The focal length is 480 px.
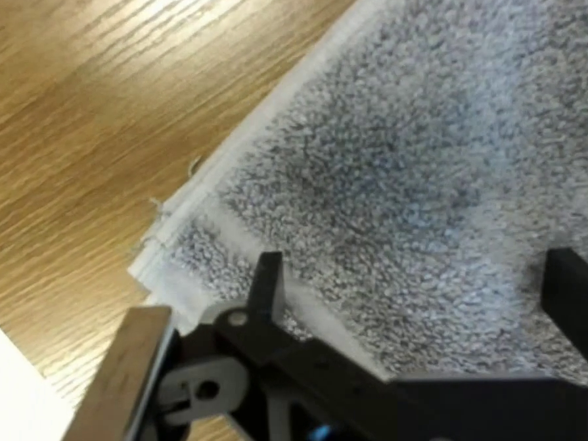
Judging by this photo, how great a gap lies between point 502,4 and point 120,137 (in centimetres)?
13.7

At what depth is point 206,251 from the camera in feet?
0.601

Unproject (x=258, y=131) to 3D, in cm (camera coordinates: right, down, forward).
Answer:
(-1.2, -3.1, 16.9)

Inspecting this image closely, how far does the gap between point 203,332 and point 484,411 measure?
6.5 centimetres

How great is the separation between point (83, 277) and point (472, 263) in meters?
0.149

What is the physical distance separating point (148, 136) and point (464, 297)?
129mm

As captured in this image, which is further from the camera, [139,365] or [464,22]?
[464,22]

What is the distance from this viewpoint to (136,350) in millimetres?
104

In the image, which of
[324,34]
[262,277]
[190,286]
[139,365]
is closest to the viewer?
[139,365]

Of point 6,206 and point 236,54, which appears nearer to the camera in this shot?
point 236,54

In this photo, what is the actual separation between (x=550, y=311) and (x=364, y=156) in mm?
81

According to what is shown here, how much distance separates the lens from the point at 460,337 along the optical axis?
178 millimetres

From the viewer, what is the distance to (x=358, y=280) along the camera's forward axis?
178mm

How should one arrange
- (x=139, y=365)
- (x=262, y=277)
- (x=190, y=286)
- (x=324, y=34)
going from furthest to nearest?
(x=190, y=286), (x=324, y=34), (x=262, y=277), (x=139, y=365)

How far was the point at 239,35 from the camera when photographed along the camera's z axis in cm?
16.3

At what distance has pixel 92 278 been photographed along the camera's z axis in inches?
7.73

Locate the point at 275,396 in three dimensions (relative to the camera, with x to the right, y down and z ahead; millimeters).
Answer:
(-3, 34, 94)

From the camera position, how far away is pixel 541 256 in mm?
165

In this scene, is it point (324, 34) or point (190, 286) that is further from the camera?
point (190, 286)

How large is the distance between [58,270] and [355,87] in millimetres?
134

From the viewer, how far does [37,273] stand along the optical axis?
0.198 meters

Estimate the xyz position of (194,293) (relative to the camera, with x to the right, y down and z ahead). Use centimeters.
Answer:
(-3.8, 2.8, 18.8)

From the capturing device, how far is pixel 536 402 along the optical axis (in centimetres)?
8.6
